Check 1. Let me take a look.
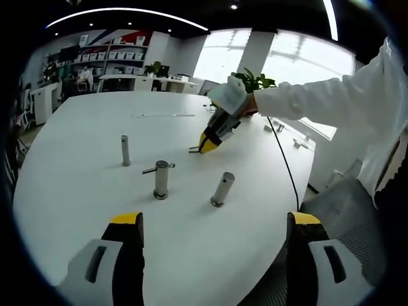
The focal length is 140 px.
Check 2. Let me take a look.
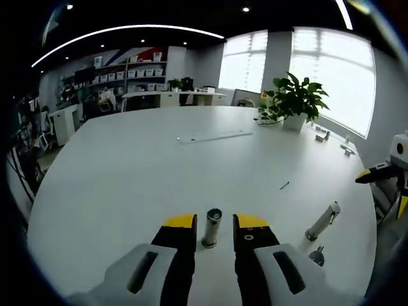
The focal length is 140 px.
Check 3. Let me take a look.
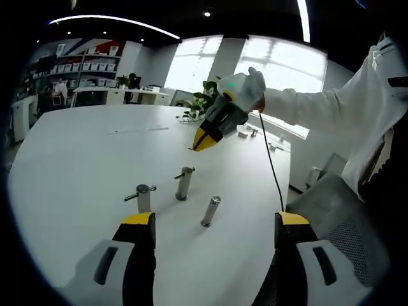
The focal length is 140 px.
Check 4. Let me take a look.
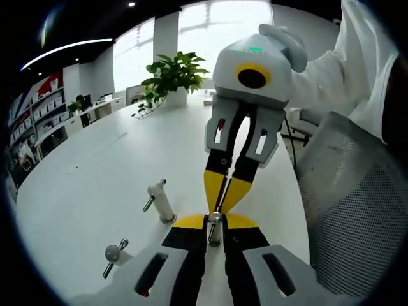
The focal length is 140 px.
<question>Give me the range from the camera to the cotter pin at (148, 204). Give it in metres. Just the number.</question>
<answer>0.13</answer>
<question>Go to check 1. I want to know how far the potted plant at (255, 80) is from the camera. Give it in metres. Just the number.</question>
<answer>0.79</answer>
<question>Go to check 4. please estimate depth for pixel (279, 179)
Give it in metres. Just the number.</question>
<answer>0.25</answer>
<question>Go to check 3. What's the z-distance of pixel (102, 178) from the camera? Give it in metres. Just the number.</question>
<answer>0.21</answer>
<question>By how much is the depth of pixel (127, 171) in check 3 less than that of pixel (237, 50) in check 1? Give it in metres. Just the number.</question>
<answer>2.32</answer>
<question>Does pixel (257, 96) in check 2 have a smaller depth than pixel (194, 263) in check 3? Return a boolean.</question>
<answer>False</answer>
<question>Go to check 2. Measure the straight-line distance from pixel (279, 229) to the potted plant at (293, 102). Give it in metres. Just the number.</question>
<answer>0.74</answer>
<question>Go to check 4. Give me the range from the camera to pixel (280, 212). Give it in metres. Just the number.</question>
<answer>0.19</answer>
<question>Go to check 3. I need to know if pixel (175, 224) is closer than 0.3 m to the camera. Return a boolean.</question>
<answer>True</answer>
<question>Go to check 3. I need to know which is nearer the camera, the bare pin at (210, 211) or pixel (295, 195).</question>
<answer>bare pin at (210, 211)</answer>
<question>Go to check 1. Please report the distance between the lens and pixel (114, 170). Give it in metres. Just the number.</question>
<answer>0.21</answer>
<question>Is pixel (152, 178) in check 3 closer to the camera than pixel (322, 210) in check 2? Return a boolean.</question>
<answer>False</answer>
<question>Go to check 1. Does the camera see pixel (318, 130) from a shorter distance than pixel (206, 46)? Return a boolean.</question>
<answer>True</answer>
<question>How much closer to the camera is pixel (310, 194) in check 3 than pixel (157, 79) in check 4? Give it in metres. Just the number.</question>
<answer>0.36</answer>
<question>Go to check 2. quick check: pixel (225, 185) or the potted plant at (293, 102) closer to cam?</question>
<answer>pixel (225, 185)</answer>
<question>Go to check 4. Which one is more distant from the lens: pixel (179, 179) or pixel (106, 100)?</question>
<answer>pixel (106, 100)</answer>
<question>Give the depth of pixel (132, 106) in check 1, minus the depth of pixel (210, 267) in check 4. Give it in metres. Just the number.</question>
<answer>0.40</answer>
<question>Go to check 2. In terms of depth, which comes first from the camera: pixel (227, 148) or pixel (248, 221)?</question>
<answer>pixel (248, 221)</answer>
